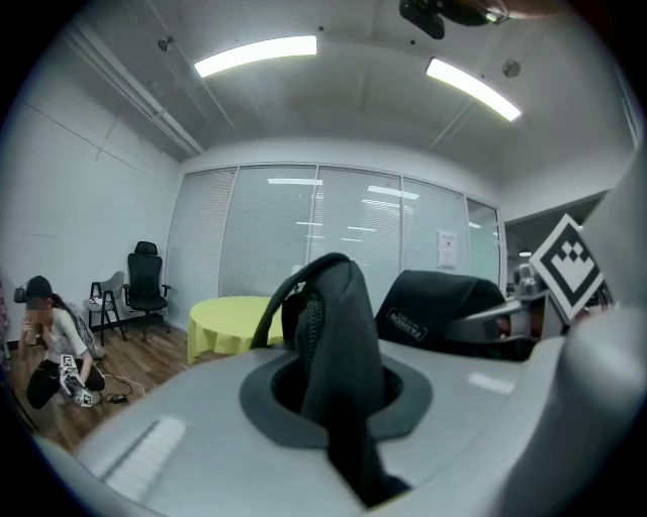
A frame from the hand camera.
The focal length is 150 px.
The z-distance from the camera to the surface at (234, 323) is 0.85 m.
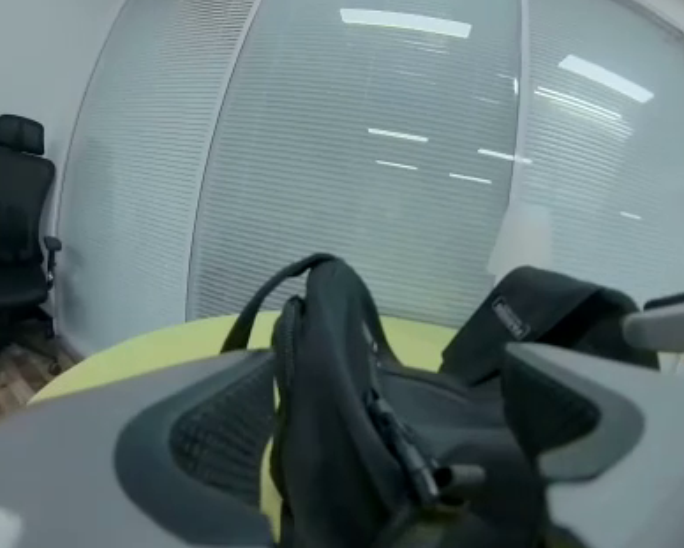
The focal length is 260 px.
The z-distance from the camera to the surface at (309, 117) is 0.81 m.
